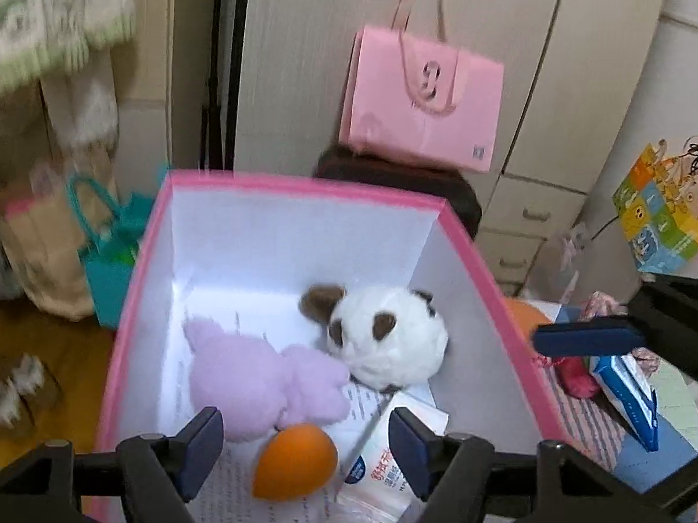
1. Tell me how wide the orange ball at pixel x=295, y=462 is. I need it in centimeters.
That'd be about 4 cm.
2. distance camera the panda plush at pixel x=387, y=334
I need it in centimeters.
It's about 26 cm away.
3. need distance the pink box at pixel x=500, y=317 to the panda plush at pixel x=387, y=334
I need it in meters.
0.07 m or so.
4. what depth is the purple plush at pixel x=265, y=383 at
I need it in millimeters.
That's 253 mm.
